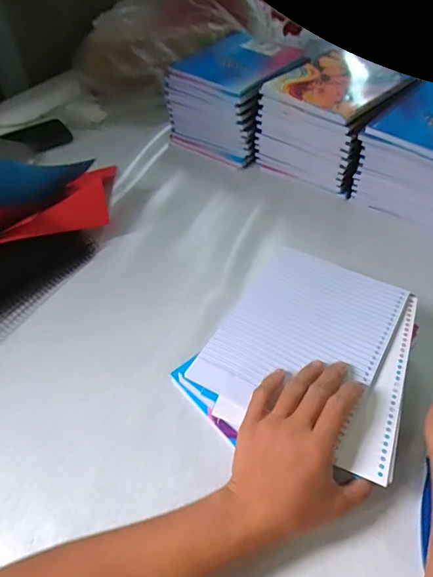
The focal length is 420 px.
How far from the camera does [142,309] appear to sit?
50.4 centimetres

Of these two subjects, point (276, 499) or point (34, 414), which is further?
point (34, 414)

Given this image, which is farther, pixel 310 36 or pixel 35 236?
pixel 310 36

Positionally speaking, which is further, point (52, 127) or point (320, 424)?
point (52, 127)

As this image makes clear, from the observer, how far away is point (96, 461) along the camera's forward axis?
389 mm

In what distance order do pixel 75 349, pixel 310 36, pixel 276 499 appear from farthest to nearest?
pixel 310 36 → pixel 75 349 → pixel 276 499

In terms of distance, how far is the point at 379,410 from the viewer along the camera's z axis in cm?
36.0

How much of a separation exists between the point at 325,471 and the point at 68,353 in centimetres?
28.6

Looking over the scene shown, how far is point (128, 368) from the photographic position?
45.3cm

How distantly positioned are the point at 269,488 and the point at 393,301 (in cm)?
22.8

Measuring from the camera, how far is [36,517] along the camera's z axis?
1.164ft

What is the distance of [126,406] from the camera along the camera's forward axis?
42.5 centimetres

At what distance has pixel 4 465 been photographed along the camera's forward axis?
0.386 metres

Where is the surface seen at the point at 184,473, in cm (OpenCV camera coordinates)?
(-2.9, 16.5, 37.8)

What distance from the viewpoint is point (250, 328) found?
41.5 centimetres

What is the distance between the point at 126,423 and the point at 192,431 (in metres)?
0.066

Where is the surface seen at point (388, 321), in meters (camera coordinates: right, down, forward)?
(0.167, 0.032, 0.413)

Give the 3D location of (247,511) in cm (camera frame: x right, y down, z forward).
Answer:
(2.2, 15.9, 30.3)

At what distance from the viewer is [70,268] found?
1.781 ft

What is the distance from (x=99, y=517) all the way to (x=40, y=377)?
0.154 metres

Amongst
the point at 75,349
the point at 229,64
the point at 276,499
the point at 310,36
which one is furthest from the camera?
the point at 310,36

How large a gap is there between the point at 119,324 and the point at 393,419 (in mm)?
300

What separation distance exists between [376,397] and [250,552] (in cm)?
16.2
